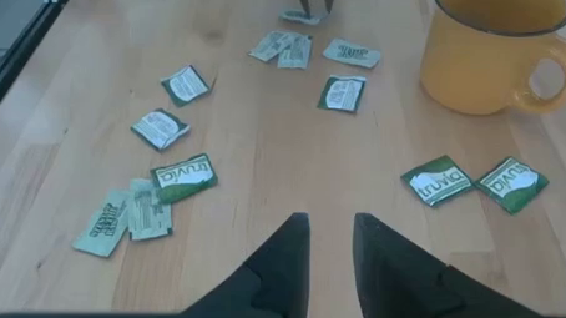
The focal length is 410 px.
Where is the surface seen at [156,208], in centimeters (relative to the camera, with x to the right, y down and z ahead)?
(-10.3, 4.1, 32.9)

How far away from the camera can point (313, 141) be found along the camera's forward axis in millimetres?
374

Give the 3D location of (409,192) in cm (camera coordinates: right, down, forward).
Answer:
(10.5, 2.8, 33.2)

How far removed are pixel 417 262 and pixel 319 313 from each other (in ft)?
0.69

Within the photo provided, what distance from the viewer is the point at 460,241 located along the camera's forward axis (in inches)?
11.82

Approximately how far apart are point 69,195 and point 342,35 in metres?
0.34

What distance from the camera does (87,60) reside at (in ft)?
1.55

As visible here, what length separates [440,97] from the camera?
38.8 cm

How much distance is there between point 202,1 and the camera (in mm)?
549

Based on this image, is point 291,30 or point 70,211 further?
point 291,30

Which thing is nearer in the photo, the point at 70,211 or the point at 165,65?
the point at 70,211

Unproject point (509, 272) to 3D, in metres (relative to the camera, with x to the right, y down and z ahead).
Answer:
(0.162, 0.081, 0.282)

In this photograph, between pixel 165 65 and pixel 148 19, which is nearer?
pixel 165 65

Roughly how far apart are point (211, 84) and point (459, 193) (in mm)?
268

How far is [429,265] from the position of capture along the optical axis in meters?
0.07

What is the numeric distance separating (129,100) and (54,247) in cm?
17.2

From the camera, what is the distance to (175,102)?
416mm

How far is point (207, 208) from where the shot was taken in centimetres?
33.0

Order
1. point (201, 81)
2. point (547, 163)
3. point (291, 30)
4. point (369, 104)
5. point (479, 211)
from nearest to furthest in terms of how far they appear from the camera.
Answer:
point (479, 211) < point (547, 163) < point (369, 104) < point (201, 81) < point (291, 30)

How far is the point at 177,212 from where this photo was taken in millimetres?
330

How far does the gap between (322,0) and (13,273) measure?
0.45 meters

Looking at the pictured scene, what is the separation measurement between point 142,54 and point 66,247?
9.93 inches

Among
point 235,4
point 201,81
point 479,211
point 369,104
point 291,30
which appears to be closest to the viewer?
point 479,211
